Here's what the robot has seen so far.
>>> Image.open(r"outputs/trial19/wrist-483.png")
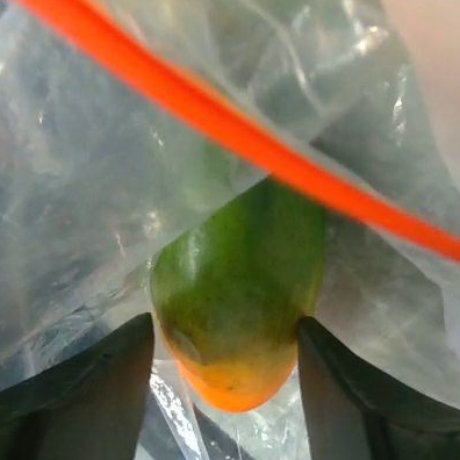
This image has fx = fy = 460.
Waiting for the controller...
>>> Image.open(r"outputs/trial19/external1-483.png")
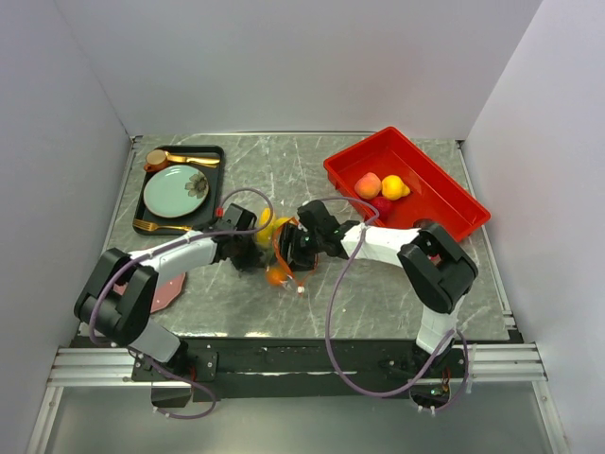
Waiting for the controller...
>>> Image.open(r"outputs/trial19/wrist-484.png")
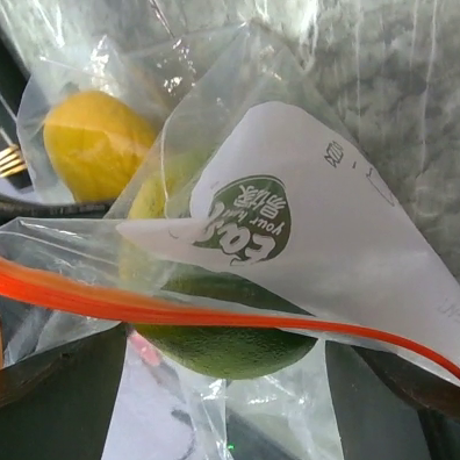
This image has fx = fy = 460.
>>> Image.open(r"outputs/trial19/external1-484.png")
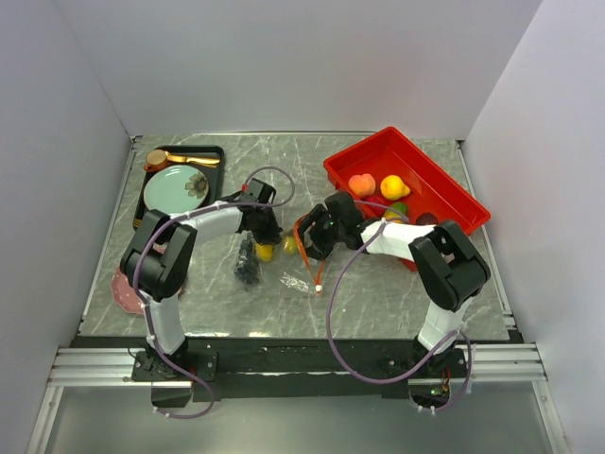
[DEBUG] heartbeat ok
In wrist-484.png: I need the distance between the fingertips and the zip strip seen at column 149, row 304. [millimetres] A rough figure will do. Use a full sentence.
The fingertips are 48 millimeters from the zip strip seen at column 149, row 304.

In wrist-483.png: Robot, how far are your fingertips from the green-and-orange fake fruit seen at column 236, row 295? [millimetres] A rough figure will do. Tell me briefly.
Roughly 20 millimeters.

